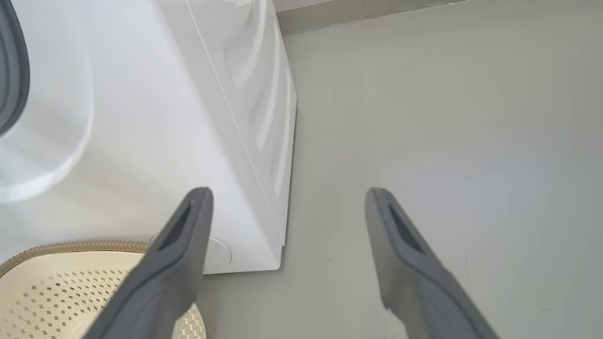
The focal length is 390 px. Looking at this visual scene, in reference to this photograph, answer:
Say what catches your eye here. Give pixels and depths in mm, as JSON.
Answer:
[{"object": "washing machine", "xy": [153, 50], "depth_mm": 278}]

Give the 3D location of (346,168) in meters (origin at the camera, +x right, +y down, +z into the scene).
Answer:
(0.072, -0.002, 0.613)

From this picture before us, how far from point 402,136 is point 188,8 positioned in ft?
1.41

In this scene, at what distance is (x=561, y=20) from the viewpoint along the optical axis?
753 mm

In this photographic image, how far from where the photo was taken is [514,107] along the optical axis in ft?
2.03

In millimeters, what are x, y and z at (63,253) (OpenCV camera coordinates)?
(-293, 105, 461)

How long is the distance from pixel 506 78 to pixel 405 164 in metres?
0.26

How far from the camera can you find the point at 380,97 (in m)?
0.72

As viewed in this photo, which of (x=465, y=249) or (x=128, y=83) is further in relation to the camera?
(x=465, y=249)

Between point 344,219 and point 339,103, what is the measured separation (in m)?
0.27

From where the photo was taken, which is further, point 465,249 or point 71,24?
point 465,249

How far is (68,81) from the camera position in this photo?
31.8cm

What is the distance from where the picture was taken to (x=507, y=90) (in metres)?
0.65

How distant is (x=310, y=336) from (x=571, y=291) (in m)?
0.28

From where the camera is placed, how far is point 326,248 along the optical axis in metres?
0.52

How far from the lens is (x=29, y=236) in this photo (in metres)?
0.47

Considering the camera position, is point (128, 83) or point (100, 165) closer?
point (128, 83)

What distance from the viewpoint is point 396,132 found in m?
0.64
